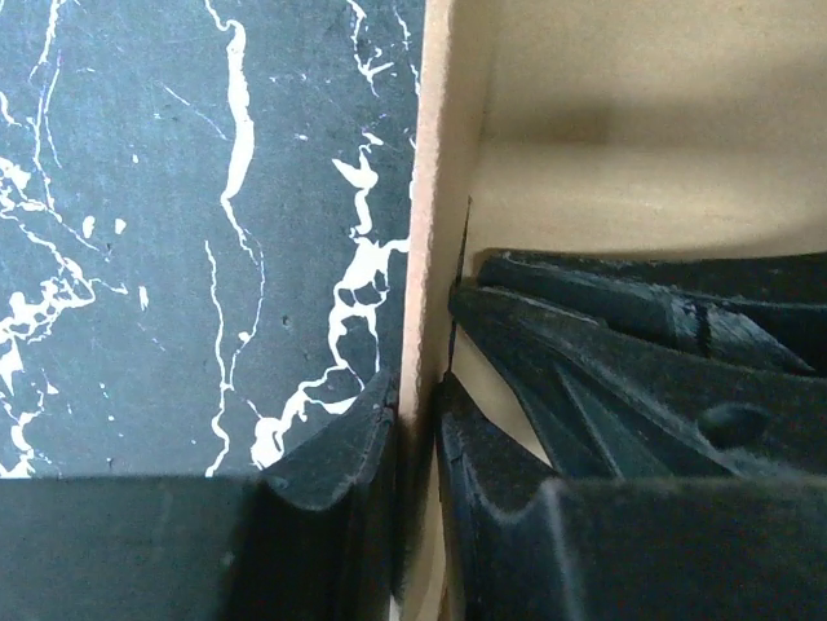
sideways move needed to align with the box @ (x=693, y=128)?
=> 6.8 centimeters right
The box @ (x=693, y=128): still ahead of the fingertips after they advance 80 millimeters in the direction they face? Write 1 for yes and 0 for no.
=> 0
